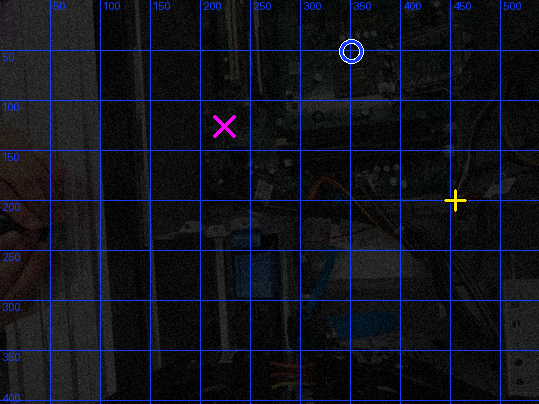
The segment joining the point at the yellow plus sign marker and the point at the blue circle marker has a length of 0.170 metres.
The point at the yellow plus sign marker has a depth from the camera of 0.295 metres.
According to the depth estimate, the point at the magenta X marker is 0.346 metres from the camera.
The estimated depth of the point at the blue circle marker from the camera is 0.321 metres.
